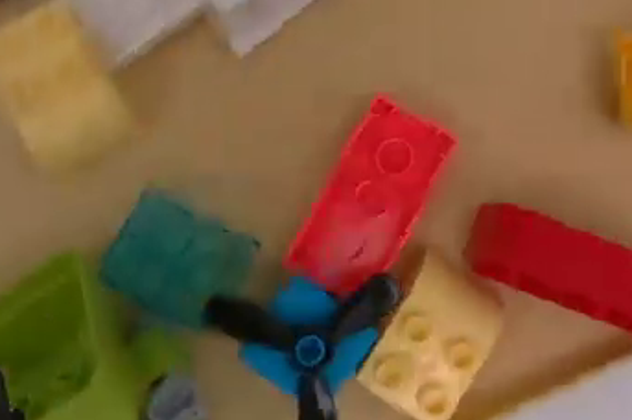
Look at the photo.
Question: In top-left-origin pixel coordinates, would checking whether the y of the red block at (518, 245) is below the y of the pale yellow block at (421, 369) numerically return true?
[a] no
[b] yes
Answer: b

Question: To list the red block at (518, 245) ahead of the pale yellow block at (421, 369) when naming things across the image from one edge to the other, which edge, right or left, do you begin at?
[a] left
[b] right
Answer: b

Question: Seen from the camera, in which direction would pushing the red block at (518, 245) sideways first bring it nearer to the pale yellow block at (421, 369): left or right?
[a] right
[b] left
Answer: b

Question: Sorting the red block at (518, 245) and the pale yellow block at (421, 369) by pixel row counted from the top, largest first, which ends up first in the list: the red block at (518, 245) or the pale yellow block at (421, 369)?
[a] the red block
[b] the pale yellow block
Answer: b

